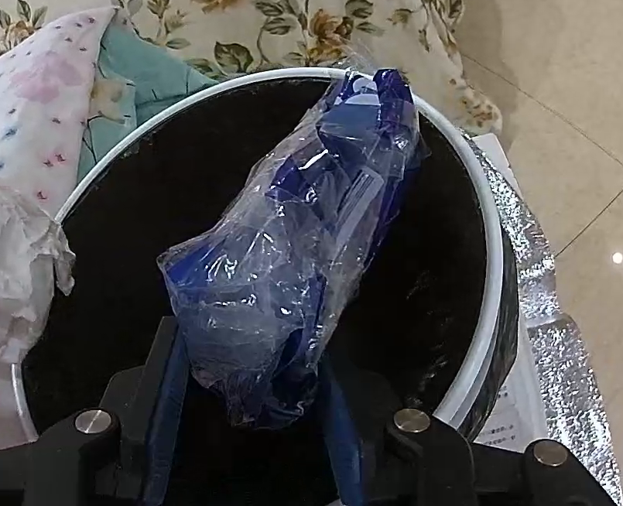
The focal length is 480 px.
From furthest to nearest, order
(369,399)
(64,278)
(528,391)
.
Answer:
(528,391) > (64,278) > (369,399)

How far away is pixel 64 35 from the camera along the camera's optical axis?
31.4 cm

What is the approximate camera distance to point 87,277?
21.0cm

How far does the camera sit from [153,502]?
0.227 ft

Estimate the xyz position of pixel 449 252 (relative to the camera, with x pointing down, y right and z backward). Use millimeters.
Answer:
(0, 42, -142)

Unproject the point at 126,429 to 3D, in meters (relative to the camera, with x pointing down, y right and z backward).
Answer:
(0.032, -0.031, -0.076)

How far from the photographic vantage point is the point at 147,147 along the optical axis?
225 millimetres

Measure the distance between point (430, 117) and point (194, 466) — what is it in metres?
0.141

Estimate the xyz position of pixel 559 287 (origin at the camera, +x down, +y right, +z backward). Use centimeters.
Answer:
(5.0, 32.1, -55.7)

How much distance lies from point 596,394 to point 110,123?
1.402 ft

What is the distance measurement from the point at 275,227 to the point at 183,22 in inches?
32.44

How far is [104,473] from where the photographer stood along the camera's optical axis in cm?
6.8

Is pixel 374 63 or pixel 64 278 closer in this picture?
pixel 64 278

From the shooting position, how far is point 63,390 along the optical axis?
17.4 centimetres

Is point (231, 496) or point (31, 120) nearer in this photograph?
point (231, 496)

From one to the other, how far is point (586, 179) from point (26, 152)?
0.693m

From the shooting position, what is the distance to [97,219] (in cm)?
21.9

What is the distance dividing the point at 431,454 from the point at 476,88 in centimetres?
81.4

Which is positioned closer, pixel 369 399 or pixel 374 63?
pixel 369 399

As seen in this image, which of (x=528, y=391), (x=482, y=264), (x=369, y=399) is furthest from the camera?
(x=528, y=391)

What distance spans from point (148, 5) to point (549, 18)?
0.809m

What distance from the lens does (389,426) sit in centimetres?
8.1

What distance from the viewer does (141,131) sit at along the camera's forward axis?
0.223 metres
